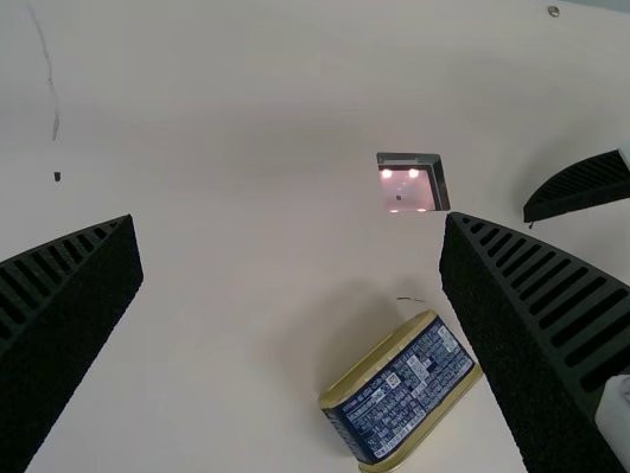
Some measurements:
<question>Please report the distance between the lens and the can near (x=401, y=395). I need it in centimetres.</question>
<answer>27.6 cm.</answer>
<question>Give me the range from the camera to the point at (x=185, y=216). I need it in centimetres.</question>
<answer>31.4 cm.</answer>
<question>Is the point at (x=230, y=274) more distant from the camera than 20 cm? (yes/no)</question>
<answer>Yes.</answer>
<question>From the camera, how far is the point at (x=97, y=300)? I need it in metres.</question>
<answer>0.110 m.</answer>
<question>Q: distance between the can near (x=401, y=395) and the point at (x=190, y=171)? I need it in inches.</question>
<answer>8.0 in.</answer>
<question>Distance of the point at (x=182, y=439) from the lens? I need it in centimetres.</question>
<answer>28.1 cm.</answer>
